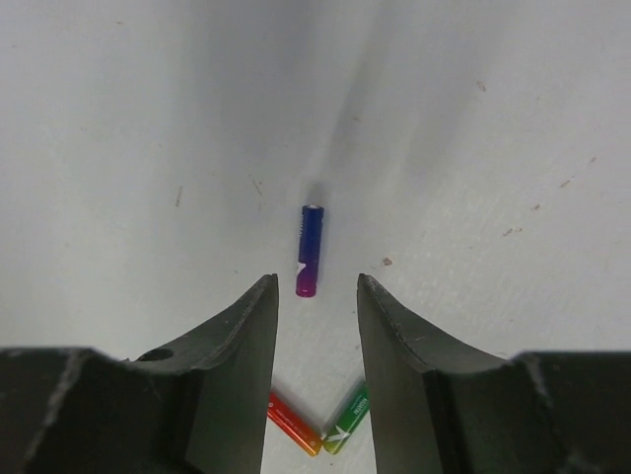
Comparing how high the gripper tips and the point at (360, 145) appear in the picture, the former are lower.
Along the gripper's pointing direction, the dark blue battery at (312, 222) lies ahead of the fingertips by 3.5 cm.
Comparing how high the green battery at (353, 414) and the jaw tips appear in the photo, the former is lower.
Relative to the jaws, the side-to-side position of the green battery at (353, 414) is 1.8 cm to the right.
